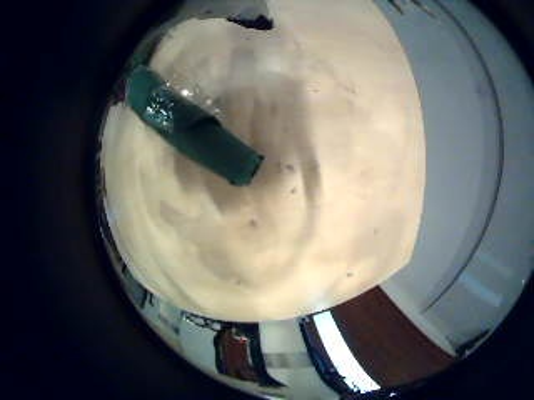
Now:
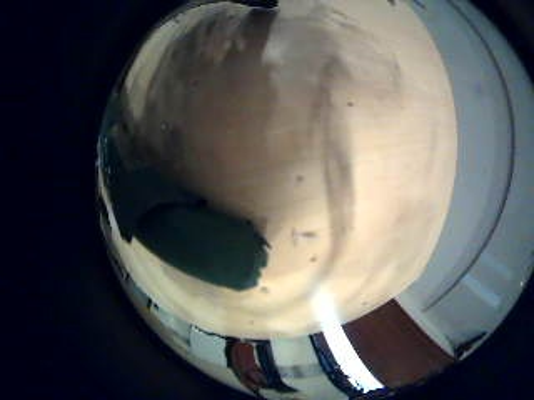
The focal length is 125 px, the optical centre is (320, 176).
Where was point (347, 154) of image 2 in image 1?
[310, 125]
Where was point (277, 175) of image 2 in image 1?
[271, 134]
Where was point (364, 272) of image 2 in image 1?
[334, 224]
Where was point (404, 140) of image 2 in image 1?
[352, 119]
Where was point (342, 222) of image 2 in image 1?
[309, 167]
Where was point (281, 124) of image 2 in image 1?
[275, 109]
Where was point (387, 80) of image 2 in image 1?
[339, 84]
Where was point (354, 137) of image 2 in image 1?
[314, 116]
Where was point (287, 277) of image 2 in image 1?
[272, 210]
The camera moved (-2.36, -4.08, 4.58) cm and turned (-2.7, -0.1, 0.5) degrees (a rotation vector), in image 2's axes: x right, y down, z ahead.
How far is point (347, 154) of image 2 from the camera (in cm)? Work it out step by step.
Match in image 1: (310, 125)
Lens distortion: small
Without the rotation = (310, 125) rotated by (2.7, 0.1, -0.5) degrees = (310, 118)
Shift in x = 310 − 347 = -37 px
Pixels from centre = 310 − 320 = -10 px
Depth = (focal length × move right − pixels from centre × move ahead) / shift = (125 × (-2.36) − (-10) × 4.58) / (-37) = (-295 − (-45.8)) / (-37) = -249.2 / (-37) = 6.7 cm
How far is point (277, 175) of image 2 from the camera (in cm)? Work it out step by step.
Match in image 1: (271, 134)
Lens distortion: small
Without the rotation = (271, 134) rotated by (2.7, 0.1, -0.5) degrees = (270, 128)
Shift in y = 128 − 175 = -47 px
Pixels from centre = 128 − 176 = -48 px
Depth = (focal length × move down − pixels from centre × move ahead) / shift = (125 × (-4.08) − (-48) × 4.58) / (-47) = (-510 − (-219.84)) / (-47) = -290.16 / (-47) = 6.2 cm
